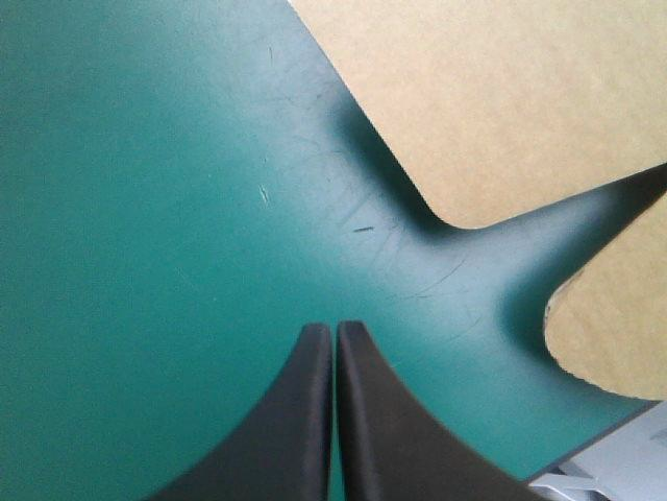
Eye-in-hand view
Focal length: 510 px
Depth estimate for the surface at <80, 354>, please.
Roughly 25.3 cm.
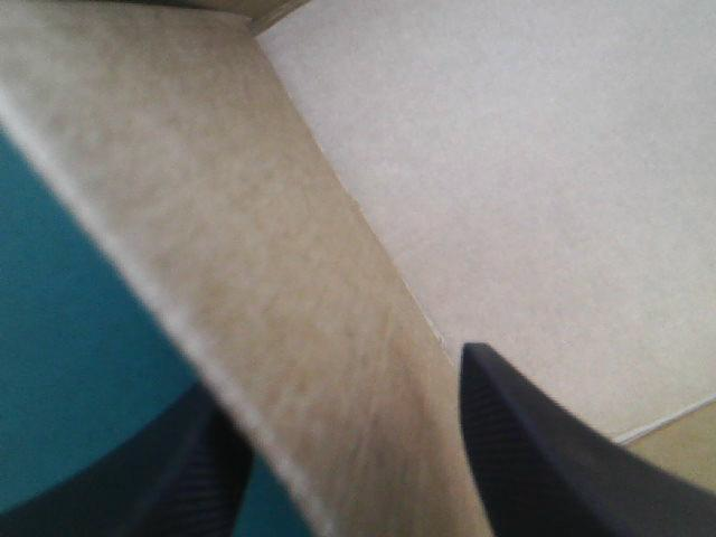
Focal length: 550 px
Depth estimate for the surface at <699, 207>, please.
Roughly 17.3 cm.
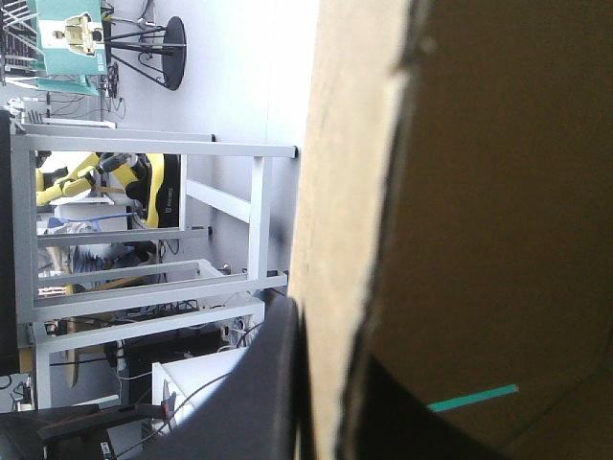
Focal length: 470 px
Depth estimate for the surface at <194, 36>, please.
Roughly 316.3 cm.
